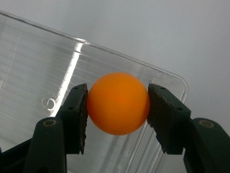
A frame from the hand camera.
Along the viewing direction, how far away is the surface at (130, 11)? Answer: 0.194 meters
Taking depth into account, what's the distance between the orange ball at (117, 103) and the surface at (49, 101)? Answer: 0.157 meters
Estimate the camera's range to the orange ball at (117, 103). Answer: 0.078 meters
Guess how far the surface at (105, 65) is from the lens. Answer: 0.198 meters
